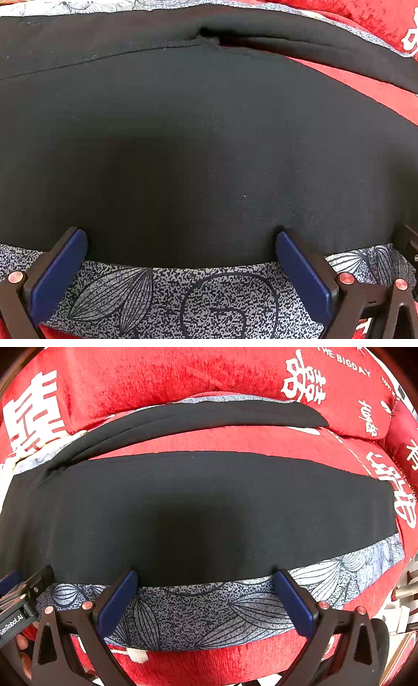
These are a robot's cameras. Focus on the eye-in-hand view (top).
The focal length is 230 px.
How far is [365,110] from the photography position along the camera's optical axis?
6.54 inches

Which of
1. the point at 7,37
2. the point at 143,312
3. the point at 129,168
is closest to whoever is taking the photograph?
the point at 143,312

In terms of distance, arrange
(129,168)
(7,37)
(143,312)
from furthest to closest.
(7,37), (129,168), (143,312)

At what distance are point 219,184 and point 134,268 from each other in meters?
0.063

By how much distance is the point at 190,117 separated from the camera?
0.134m

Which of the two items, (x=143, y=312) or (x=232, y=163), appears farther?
(x=232, y=163)

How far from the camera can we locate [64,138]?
11.7 cm

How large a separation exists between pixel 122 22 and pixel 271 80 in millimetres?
141

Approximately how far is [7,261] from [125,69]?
0.153m

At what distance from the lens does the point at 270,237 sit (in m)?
0.117

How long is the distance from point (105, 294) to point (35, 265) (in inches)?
1.65

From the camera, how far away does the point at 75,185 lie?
0.110 m

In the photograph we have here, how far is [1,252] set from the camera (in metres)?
0.087

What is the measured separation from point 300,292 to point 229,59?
0.157 m

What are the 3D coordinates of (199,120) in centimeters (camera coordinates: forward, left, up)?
(13.4, 0.6, 2.9)

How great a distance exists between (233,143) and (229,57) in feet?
0.248

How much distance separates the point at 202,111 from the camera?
137 millimetres

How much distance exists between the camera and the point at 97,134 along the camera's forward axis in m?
0.122

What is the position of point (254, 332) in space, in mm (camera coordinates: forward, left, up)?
(97, -28, -88)

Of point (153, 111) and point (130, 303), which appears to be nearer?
point (130, 303)

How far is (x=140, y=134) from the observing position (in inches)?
4.93

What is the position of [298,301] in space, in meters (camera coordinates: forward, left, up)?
(0.106, -0.053, -0.074)

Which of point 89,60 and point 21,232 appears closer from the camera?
point 21,232
